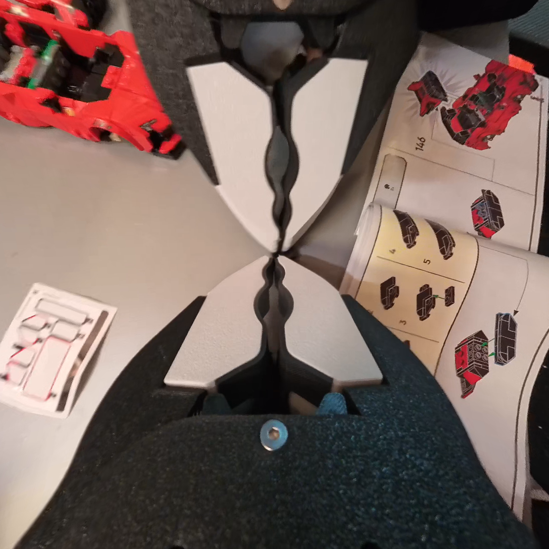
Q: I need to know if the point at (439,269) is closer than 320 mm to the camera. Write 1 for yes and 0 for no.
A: 1
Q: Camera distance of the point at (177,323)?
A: The point at (177,323) sits about 8 cm away.
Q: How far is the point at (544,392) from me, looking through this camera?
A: I'd estimate 15 cm.
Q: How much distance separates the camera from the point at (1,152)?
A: Looks like 16 cm.
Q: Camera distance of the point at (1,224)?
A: 15 cm from the camera.
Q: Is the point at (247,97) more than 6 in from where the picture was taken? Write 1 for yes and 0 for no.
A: 0
